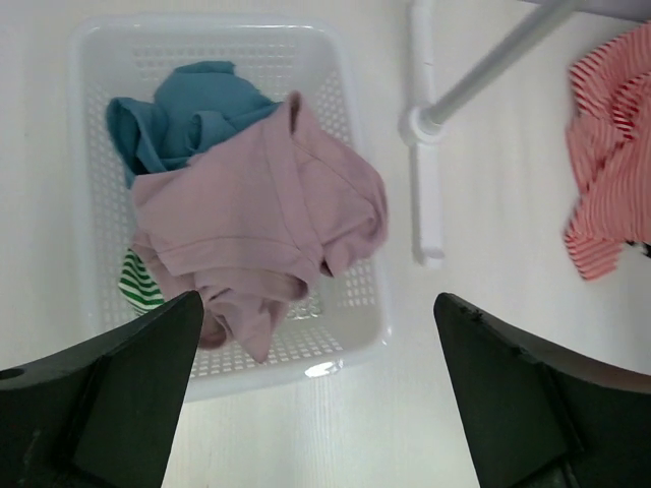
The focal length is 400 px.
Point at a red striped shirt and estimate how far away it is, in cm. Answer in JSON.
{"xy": [608, 134], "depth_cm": 57.2}
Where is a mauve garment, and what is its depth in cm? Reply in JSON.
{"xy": [279, 207], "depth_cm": 33.6}
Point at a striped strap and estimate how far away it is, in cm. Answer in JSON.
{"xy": [136, 285], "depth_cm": 35.9}
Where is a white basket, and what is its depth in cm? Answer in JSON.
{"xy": [123, 56], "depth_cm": 38.3}
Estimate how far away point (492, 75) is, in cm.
39.1
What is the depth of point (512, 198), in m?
0.55
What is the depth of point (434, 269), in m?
0.50
